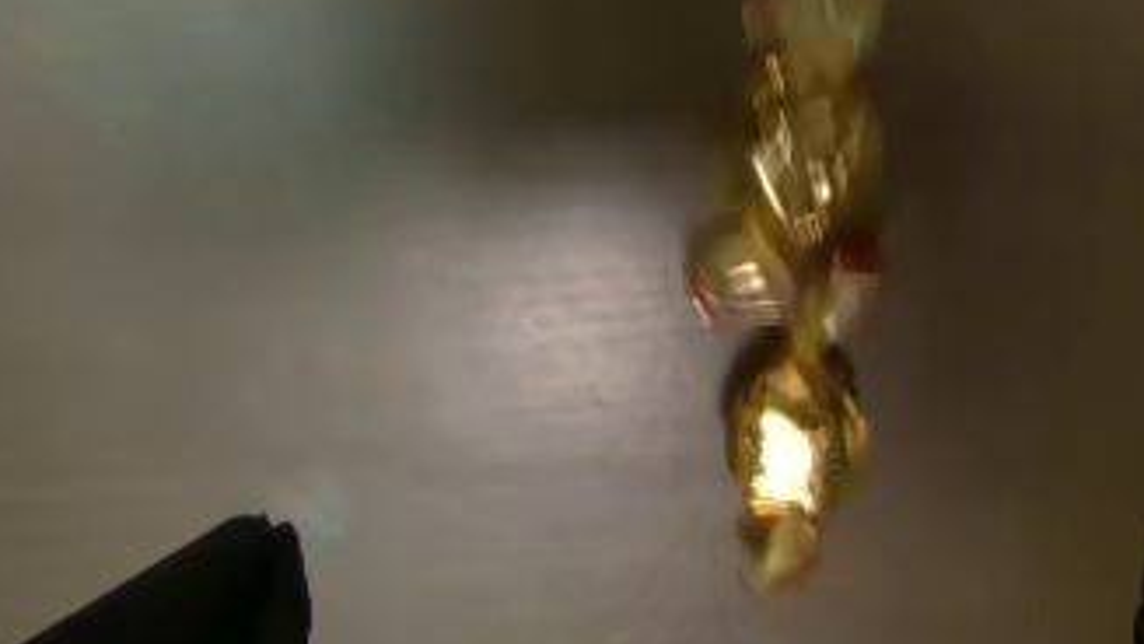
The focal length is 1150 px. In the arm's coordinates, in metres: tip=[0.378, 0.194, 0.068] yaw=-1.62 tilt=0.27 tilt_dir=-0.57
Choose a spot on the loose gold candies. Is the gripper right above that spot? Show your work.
Loose gold candies: at (795, 292)
Going straight down, the gripper lands at: (671, 232)
Offset right in the image ≈ 0.018 m
Offset up in the image ≈ -0.007 m
Image right, in the arm's axes = (cos(yaw), sin(yaw)) = (cos(-1.62), sin(-1.62)) = (-0.049, -0.999)
Image up, in the arm's axes = (-sin(yaw), cos(yaw)) = (0.999, -0.049)
Move = offset right × image right + offset up × image up = 0.018 × (-0.049, -0.999) + (-0.007) × (0.999, -0.049) = (-0.008, -0.018) m
Target = tip + move = (0.378, 0.194) + (-0.008, -0.018) = (0.370, 0.176) m
Distance to move = √((-0.008)² + (-0.018)²) = 0.01970 m
Lined up (within 0.02 m)? 0.01970 < 0.02, so yes
